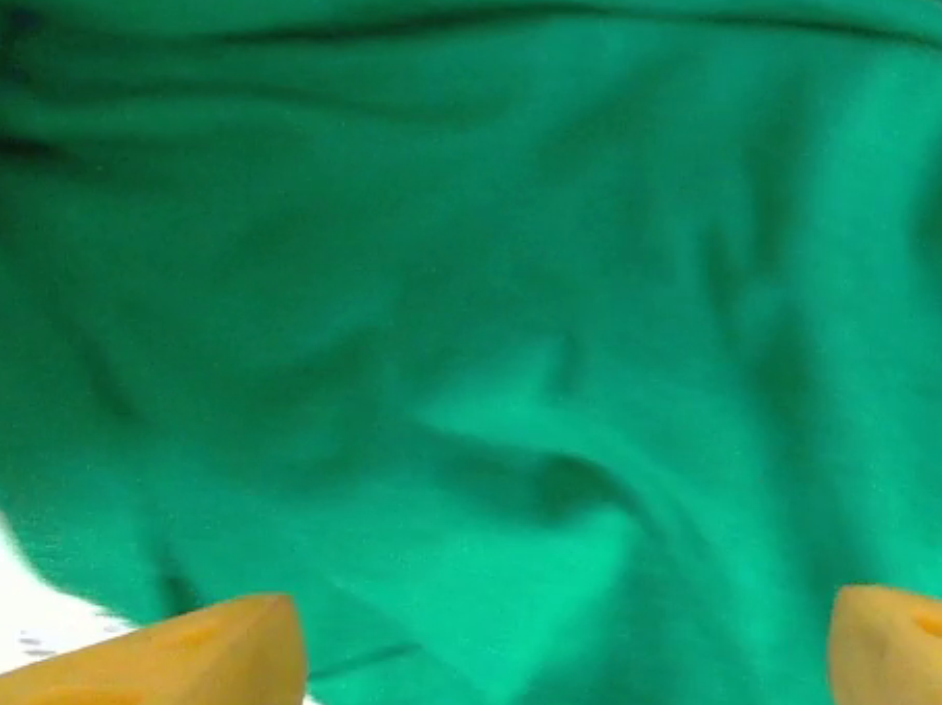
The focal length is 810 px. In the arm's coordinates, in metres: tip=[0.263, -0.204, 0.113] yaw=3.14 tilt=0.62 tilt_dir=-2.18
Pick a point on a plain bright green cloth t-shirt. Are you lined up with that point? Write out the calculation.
Plain bright green cloth t-shirt: pixel (555, 283)
Where the gripper would land, going straight down: (421, 515)
Gap right in the image ≈ 0.034 m
Gap up in the image ≈ 0.049 m
Image right, in the arm's axes = (cos(yaw), sin(yaw)) = (cos(3.14), sin(3.14)) = (-1.000, 0.002)
Image up, in the arm's axes = (-sin(yaw), cos(yaw)) = (-0.002, -1.000)
Move = gap right × image right + gap up × image up = 0.034 × (-1.000, 0.002) + 0.049 × (-0.002, -1.000) = (-0.034, -0.049) m
New position = tip + move = (0.263, -0.204) + (-0.034, -0.049) = (0.229, -0.253) m
Distance to move = √((-0.034)² + (-0.049)²) = 0.060 m
Lined up (within 0.02 m)? 0.060 ≥ 0.02, so no
